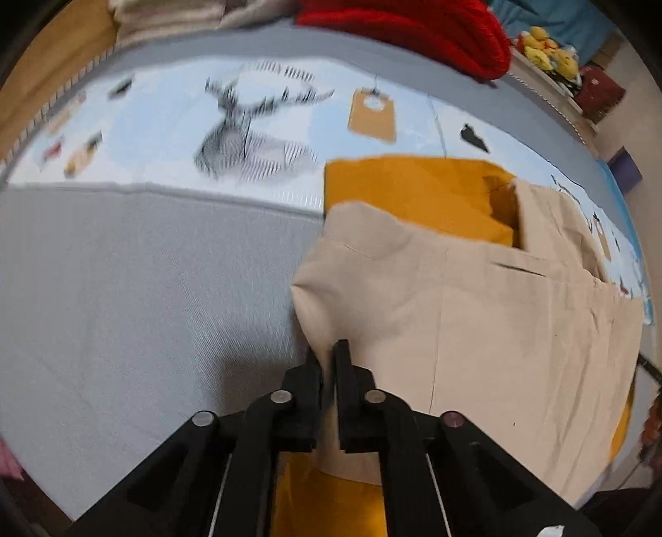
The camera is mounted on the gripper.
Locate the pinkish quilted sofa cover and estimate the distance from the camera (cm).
I can't tell, because I don't see any pinkish quilted sofa cover.
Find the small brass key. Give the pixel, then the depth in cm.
I don't see the small brass key anywhere in the frame.
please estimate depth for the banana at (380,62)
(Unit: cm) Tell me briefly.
I don't see any banana in this image.
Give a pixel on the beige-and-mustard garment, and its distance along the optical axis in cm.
(476,314), 15.6 centimeters
